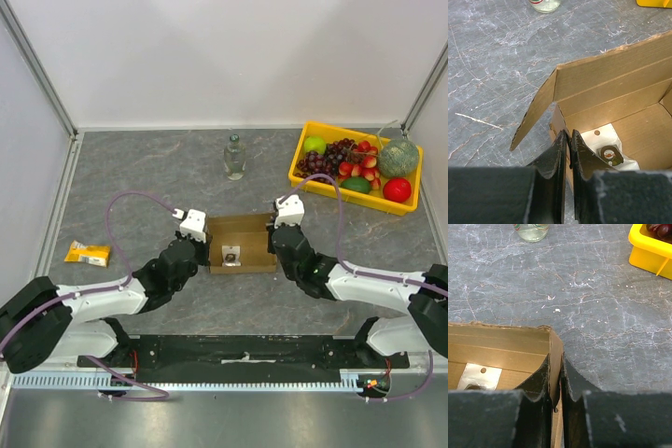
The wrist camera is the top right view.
Operator: camera-to-pixel (481,61) minus camera-to-dark sticker at pixel (610,154)? Use a full sentence.
Robot: Depth-wise, pixel (481,61) exceeds the dark sticker at pixel (610,154) by 6.2 cm.
Operator: camera-to-pixel (551,12) minus camera-to-pixel (641,182)? Tell me briefly.
Robot: Depth-wise, pixel (551,12) exceeds pixel (641,182) by 30.5 cm.
Operator: camera-to-pixel (657,33) minus camera-to-pixel (516,70)? Tell me briefly.
Robot: Depth-wise, pixel (657,33) exceeds pixel (516,70) by 4.4 cm.
Operator: camera-to-pixel (455,143) minus camera-to-pixel (606,89)? Tell me briefly.
Robot: Depth-wise, pixel (455,143) exceeds pixel (606,89) by 6.9 cm.
Operator: What is the true 3D distance from the dark sticker at pixel (610,154) to pixel (551,12)? Use a full sentence.
Robot: Measured in 3D, the distance from the dark sticker at pixel (610,154) to pixel (551,12) is 27.1 cm.
Operator: I want to know how far pixel (606,89) is from pixel (641,182). Use a full sentence.
Robot: The vector from pixel (606,89) to pixel (641,182) has a length of 14.7 cm.
